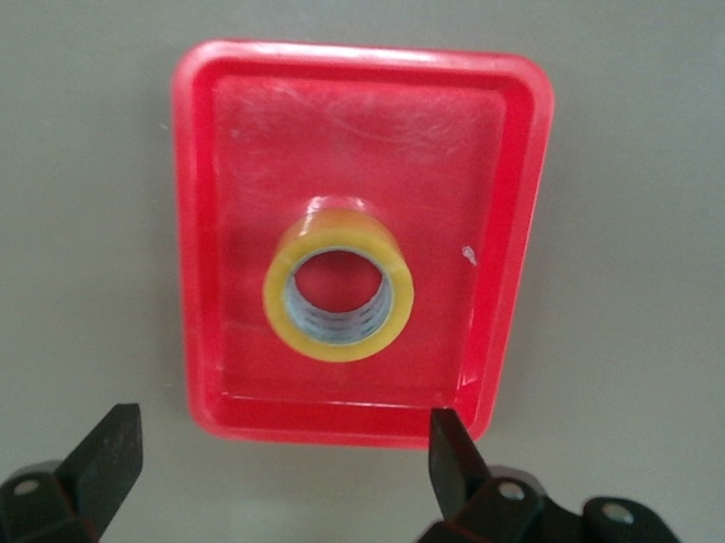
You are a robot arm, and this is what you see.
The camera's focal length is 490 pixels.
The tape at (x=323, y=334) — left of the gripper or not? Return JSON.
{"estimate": false}
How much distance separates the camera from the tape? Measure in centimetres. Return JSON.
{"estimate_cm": 39.0}
